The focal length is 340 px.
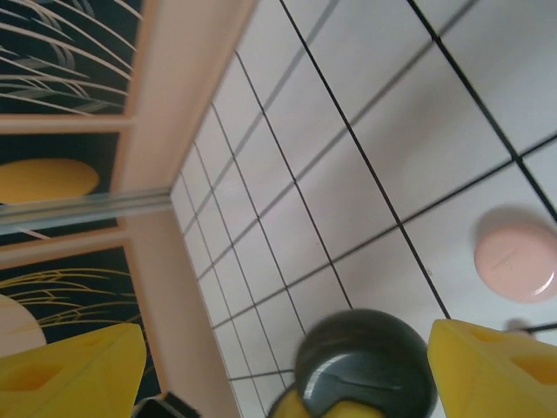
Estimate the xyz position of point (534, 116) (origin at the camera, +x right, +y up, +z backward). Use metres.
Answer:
(0.151, 0.057, -0.200)

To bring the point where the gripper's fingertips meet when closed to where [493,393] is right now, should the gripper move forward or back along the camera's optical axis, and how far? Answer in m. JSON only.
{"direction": "back", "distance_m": 0.027}

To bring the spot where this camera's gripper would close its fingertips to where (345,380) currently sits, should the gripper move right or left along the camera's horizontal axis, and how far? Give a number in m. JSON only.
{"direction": "right", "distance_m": 0.020}

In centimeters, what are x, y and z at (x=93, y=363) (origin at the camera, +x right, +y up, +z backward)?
(-3.8, -3.1, -7.0)

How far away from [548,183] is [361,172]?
0.465ft

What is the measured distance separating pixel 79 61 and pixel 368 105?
358 mm

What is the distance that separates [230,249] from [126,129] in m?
0.263

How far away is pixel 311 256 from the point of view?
392 millimetres

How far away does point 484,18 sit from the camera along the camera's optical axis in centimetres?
21.3

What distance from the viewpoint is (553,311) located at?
20.8 cm

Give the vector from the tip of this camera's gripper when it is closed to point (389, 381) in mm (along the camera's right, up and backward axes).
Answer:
(33, -18, -13)

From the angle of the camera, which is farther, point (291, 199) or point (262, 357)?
point (262, 357)

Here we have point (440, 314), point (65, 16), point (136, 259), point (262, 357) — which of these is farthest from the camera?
point (136, 259)

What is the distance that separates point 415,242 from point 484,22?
0.159m

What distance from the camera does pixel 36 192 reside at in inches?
24.98

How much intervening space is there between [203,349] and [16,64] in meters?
0.573

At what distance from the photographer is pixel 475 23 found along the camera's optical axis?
0.218 meters

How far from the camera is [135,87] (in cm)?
48.9

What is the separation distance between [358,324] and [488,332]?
1.59 inches

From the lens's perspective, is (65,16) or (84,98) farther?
(84,98)

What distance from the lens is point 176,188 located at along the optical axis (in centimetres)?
71.9

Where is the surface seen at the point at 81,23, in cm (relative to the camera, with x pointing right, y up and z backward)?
(-21.8, 20.9, -37.6)

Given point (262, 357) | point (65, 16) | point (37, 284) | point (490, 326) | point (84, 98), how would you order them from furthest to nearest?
point (37, 284) → point (262, 357) → point (84, 98) → point (65, 16) → point (490, 326)

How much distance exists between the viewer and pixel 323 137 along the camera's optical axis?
1.134 feet

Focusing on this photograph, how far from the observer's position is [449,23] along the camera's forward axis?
0.755 ft

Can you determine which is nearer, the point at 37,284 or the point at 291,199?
the point at 291,199

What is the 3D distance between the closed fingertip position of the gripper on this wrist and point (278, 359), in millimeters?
434
